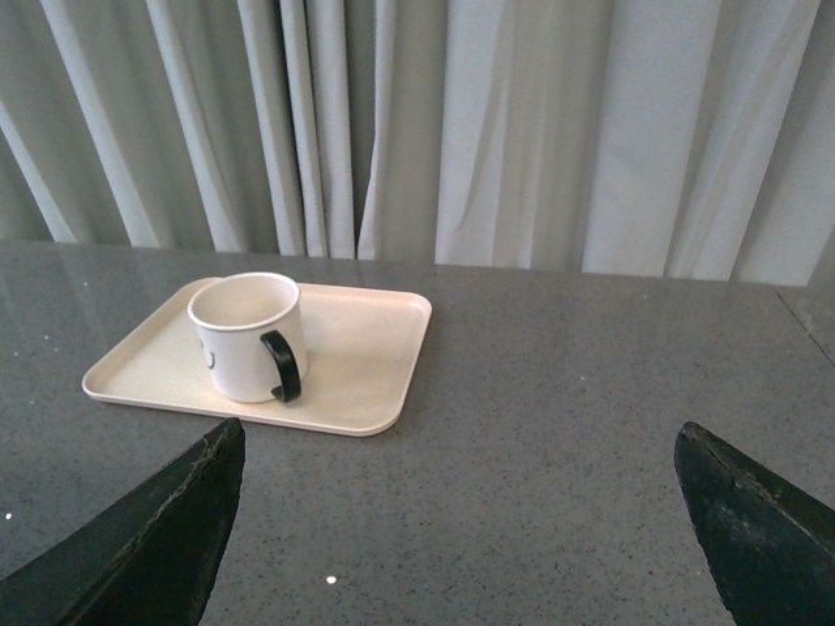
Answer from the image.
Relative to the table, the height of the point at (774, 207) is 67 mm.
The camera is 306 mm above the table.
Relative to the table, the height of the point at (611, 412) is 0 mm.
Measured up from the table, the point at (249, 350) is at 55 mm.
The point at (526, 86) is 179 mm above the table.
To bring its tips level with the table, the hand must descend 228 mm.
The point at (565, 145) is 113 mm above the table.
